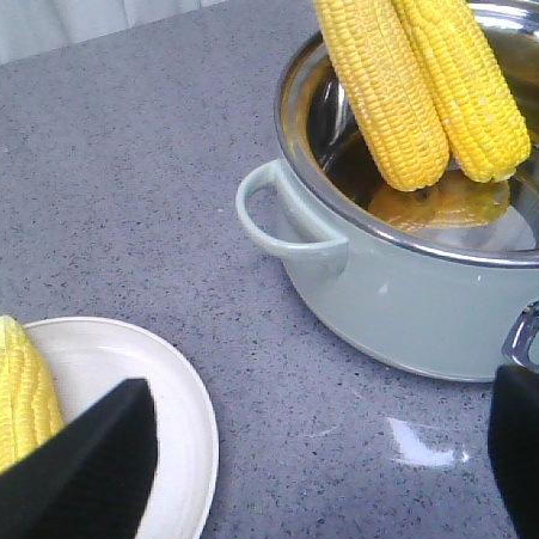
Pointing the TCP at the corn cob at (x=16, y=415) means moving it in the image down.
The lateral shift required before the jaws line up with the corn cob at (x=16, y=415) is 0.161 m left.
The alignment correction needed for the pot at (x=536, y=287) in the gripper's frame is 0.104 m right and 0.045 m down.
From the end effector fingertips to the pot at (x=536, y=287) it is 0.194 m.
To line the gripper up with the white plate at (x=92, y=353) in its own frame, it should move 0.145 m left and 0.124 m down.
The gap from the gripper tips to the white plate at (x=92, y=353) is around 0.302 m.
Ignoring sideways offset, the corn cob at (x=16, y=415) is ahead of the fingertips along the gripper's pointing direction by 0.167 m.
